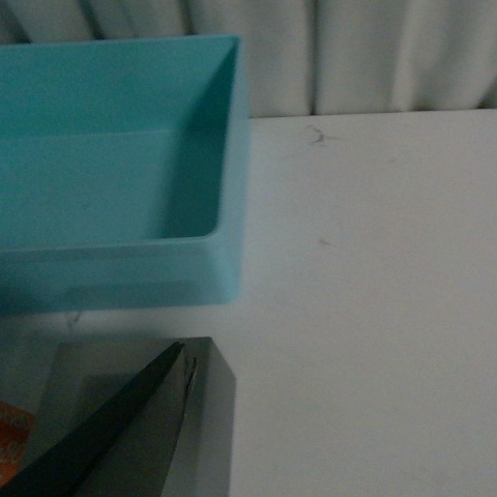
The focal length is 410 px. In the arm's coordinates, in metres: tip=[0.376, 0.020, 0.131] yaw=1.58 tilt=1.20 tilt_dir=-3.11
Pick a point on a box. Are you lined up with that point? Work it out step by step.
Box: at (112, 144)
Spot straight below the gripper: (330, 492)
Error right in the picture ≈ -0.230 m
Error up in the picture ≈ 0.327 m
Picture right, in the arm's axes = (cos(yaw), sin(yaw)) = (cos(1.58), sin(1.58)) = (-0.009, 1.000)
Picture up, in the arm's axes = (-sin(yaw), cos(yaw)) = (-1.000, -0.009)
Move = error right × picture right + error up × picture up = -0.230 × (-0.009, 1.000) + 0.327 × (-1.000, -0.009) = (-0.325, -0.233) m
Goal = tip + move = (0.376, 0.020) + (-0.325, -0.233) = (0.051, -0.213) m
Distance to move = √((-0.325)² + (-0.233)²) = 0.400 m
Lined up (within 0.02 m)? 0.400 ≥ 0.02, so no
